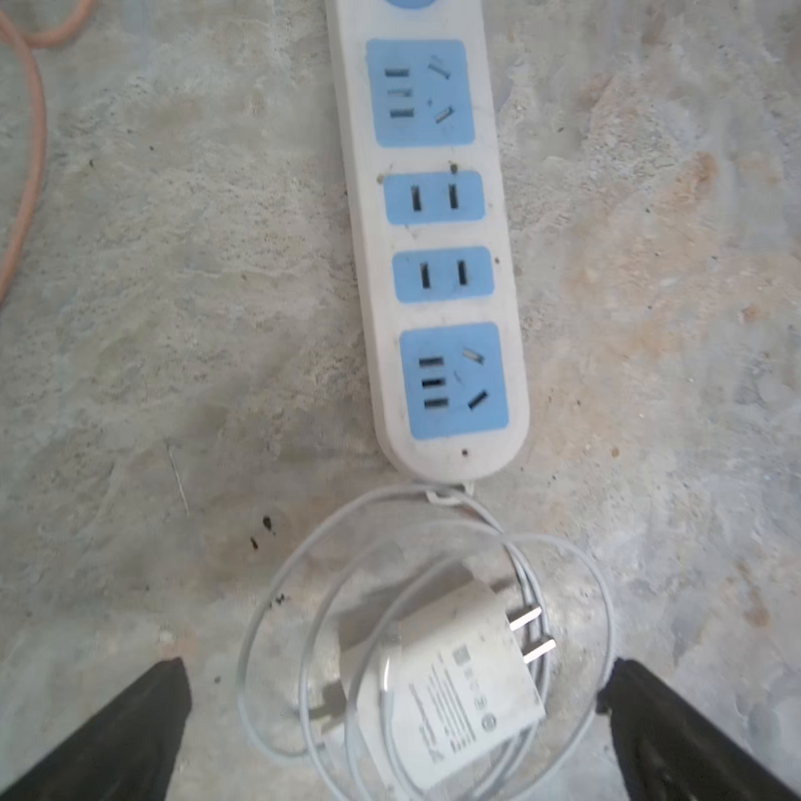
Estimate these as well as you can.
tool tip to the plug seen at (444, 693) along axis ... 0.035 meters.
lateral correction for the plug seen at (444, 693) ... Right.
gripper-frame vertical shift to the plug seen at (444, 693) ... 0.054 meters down.
